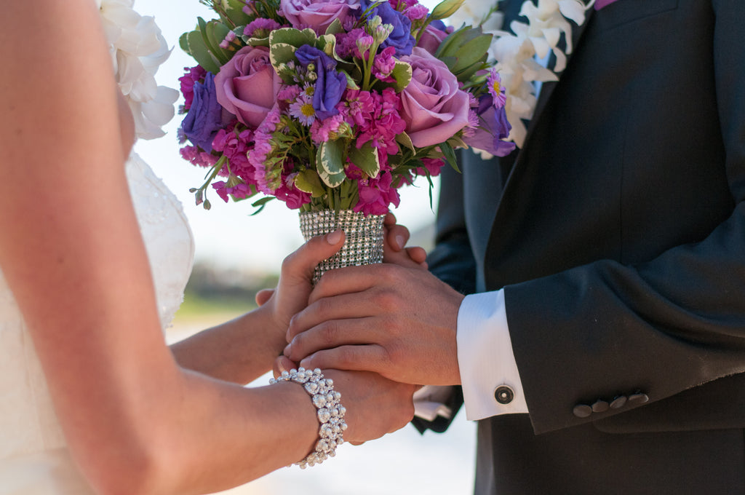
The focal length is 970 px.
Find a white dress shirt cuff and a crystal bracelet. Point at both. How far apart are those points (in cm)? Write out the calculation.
White dress shirt cuff: at (487, 359), depth: about 69.4 cm
Crystal bracelet: at (323, 413), depth: about 62.6 cm
Gap in the image plane: about 11.8 cm
Depth gap = 69.4 - 62.6 = 6.8 cm
Distance = sqrt(gap in the image plane^2 + depth gap^2) = sqrt(11.8^2 + 6.8^2) = 13.6 cm
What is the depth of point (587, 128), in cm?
77.1
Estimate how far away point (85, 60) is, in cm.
49.3
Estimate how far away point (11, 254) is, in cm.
49.2
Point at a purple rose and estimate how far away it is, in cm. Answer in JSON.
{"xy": [432, 100], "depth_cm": 63.8}
